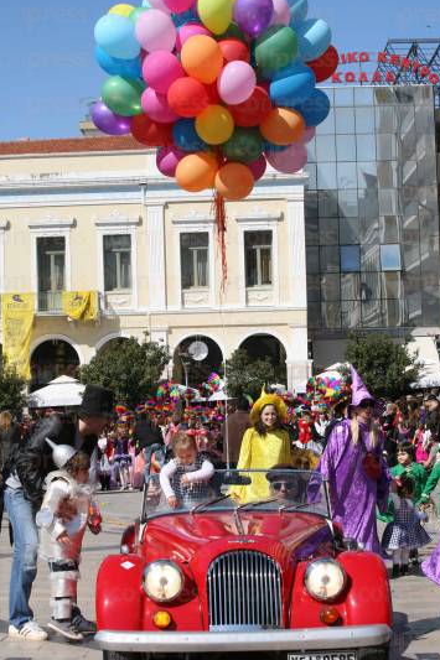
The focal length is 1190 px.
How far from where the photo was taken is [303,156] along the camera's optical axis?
12572mm

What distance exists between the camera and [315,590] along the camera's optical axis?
638 cm

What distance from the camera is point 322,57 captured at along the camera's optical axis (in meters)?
12.3

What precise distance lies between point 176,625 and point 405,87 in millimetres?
48829

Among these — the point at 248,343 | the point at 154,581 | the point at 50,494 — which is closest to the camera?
the point at 154,581

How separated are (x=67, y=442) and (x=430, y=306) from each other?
45.7 metres

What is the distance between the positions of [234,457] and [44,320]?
32866 millimetres

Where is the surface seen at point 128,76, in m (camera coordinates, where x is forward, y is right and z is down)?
(11.97, -0.92, -2.56)

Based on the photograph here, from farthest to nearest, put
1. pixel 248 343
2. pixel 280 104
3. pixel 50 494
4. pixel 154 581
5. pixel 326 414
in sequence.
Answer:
pixel 248 343 > pixel 326 414 > pixel 280 104 > pixel 50 494 > pixel 154 581

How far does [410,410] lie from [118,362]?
17.0 meters

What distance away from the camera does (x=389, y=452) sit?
19898 mm

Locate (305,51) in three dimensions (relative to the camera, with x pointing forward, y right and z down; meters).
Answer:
(11.89, 0.86, -2.79)

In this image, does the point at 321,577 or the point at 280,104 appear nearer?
the point at 321,577

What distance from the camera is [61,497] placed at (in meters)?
8.20

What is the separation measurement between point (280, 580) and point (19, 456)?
2.61 meters

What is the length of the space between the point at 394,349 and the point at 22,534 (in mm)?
38025

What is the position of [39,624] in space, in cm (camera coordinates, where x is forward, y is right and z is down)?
(904, -137, 224)

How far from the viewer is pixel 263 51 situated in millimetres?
11462

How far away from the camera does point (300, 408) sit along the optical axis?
28.0 meters

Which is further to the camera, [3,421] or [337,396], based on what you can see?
[337,396]

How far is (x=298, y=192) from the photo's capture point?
158ft

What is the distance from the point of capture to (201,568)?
6.44 metres

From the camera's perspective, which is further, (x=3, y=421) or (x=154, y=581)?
(x=3, y=421)
